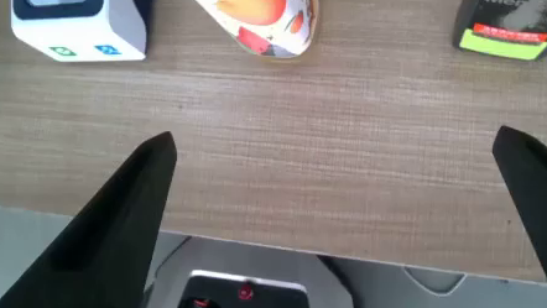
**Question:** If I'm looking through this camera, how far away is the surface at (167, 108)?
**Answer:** about 14.4 inches

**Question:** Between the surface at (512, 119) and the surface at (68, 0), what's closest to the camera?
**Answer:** the surface at (512, 119)

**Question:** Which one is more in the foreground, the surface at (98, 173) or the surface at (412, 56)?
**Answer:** the surface at (412, 56)

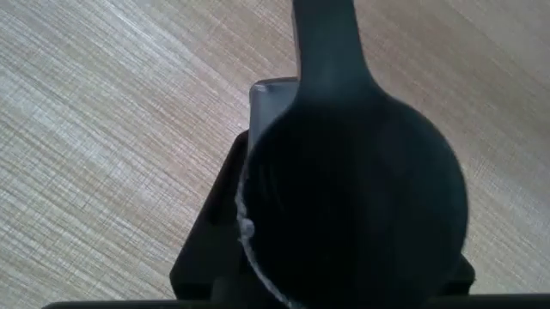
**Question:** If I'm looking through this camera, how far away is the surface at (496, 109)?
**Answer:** about 9.3 inches

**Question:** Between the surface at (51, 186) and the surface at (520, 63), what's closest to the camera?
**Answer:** the surface at (51, 186)

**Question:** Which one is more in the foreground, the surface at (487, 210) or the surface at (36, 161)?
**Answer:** the surface at (36, 161)

